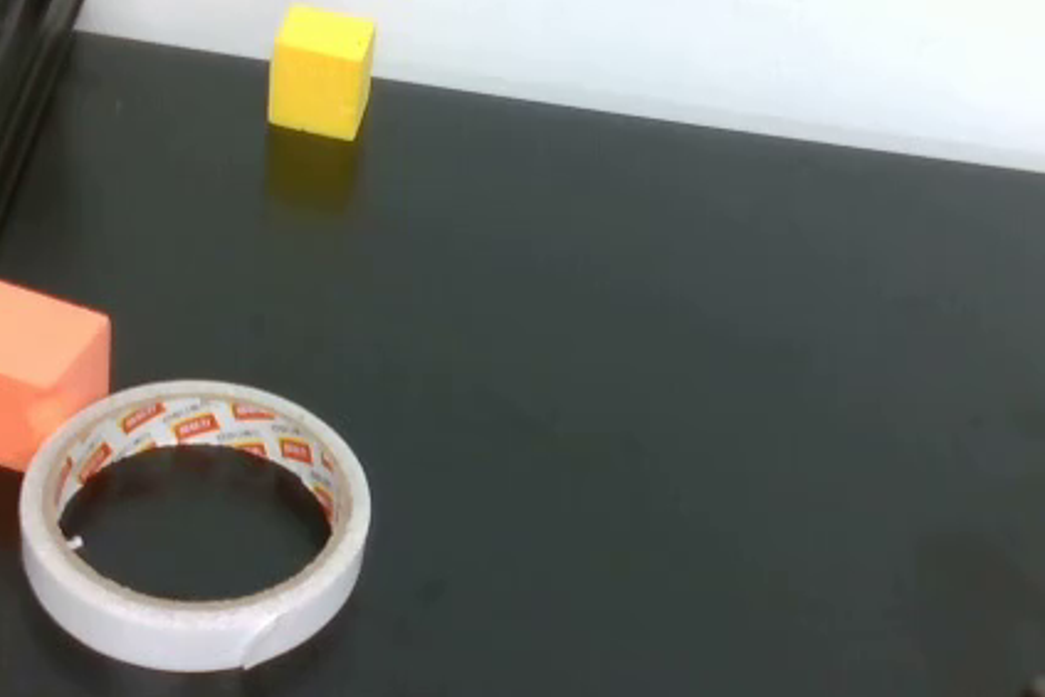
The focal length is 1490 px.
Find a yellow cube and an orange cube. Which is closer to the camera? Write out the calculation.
Yellow cube: at (322, 70), depth ~ 58.4 cm
Orange cube: at (20, 369), depth ~ 41.8 cm
Depths: 41.8 < 58.4
Answer: orange cube
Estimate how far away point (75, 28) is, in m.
0.65
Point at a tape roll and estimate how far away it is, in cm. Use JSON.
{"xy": [193, 522], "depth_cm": 43.3}
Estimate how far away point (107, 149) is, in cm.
55.5
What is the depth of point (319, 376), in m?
0.49
